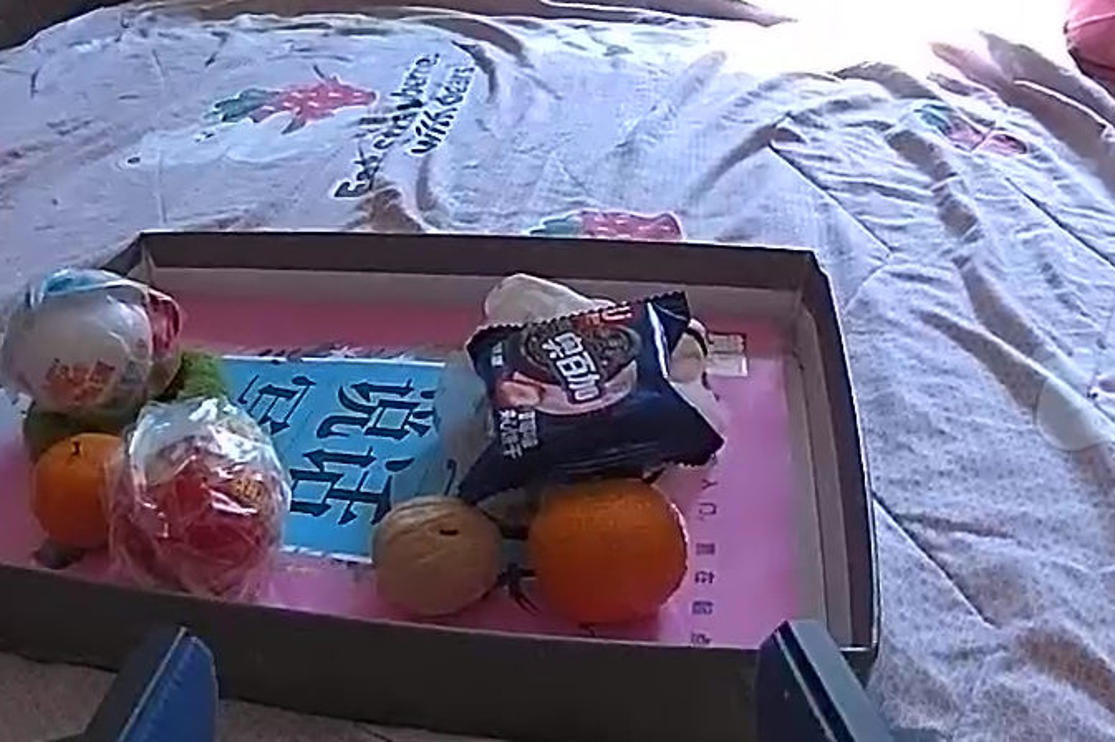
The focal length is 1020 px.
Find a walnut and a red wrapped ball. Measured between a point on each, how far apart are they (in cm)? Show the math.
Walnut: at (438, 554), depth ~ 25.8 cm
Red wrapped ball: at (197, 496), depth ~ 24.8 cm
Difference across the image ~ 6.2 cm
Depth difference = 25.8 - 24.8 = 1.0 cm
Straight-line distance = sqrt(difference across the image**2 + depth difference**2) = sqrt(6.2**2 + 1.0**2) = 6.3 cm
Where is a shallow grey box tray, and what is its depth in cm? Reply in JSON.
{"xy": [338, 678], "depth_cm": 23.7}
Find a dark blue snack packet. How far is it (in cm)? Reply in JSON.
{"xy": [587, 396], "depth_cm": 27.0}
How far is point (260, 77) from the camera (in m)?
0.74
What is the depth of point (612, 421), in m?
0.26
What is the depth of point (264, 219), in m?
0.52
